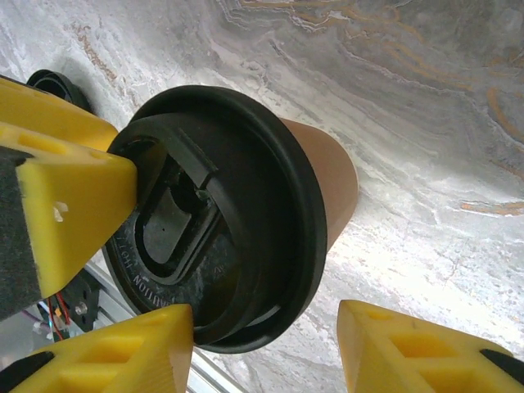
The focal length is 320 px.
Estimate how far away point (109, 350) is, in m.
0.07
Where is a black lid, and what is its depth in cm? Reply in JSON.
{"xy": [223, 237], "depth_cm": 8.3}
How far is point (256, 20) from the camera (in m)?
0.18
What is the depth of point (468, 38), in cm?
13.1
